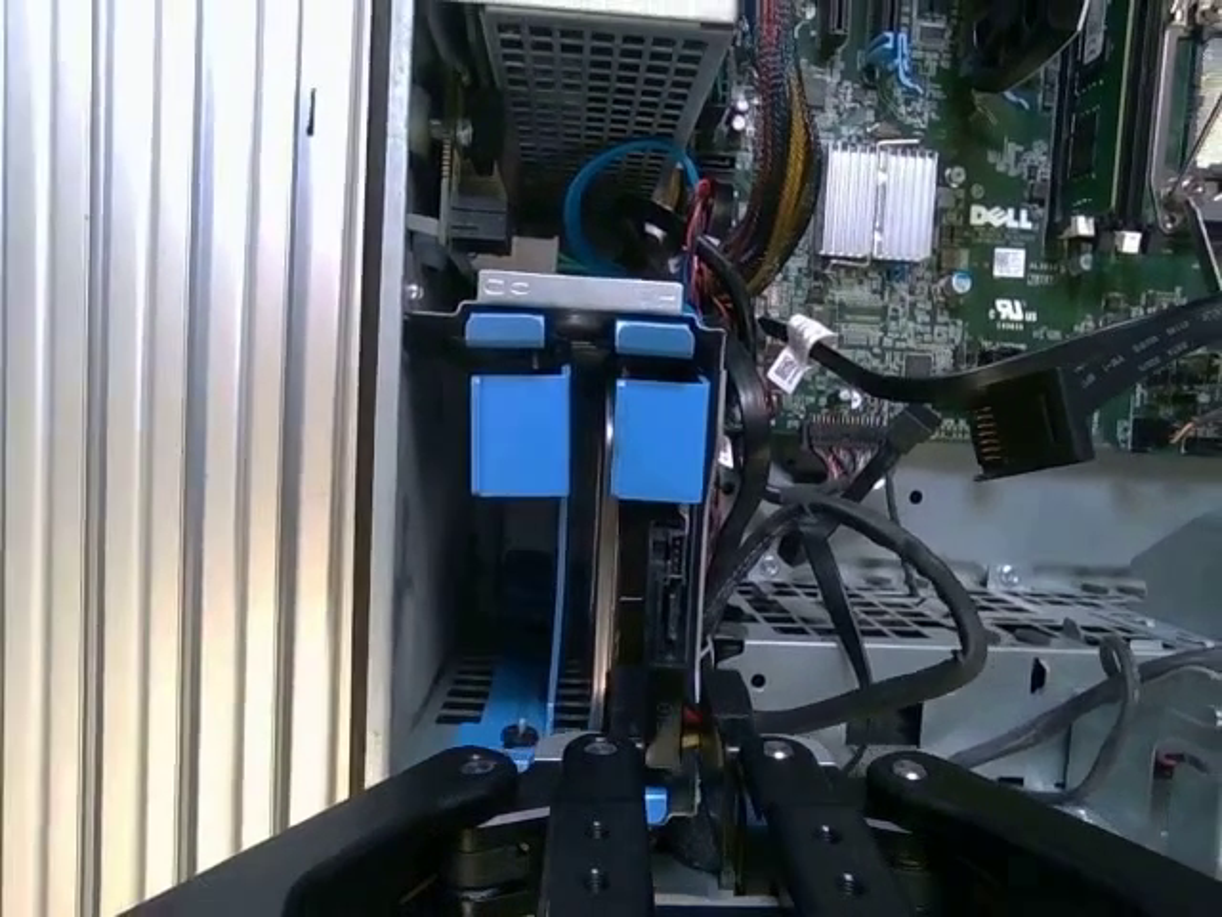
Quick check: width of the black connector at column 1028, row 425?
1.6 centimeters
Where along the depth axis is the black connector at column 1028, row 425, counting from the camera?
10.8 centimeters
